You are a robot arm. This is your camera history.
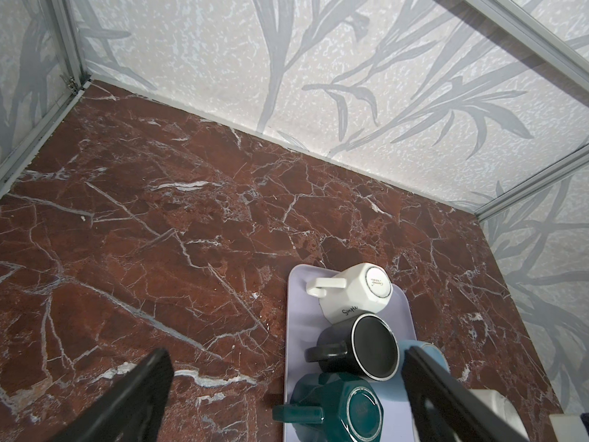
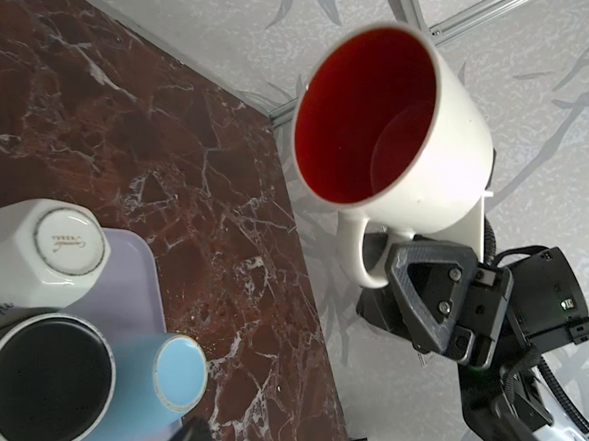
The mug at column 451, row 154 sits 163 mm from the camera.
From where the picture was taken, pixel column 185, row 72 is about 680 mm away.
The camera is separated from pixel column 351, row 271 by 191 mm.
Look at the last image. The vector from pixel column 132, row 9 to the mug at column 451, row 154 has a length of 612 mm.
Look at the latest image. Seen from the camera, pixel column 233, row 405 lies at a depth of 528 mm.
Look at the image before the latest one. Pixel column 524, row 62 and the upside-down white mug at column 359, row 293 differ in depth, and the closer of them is the upside-down white mug at column 359, row 293.
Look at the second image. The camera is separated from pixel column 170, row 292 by 500 mm.
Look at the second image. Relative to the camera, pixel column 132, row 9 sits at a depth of 618 mm.
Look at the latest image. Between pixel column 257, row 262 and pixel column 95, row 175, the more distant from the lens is pixel column 257, row 262.
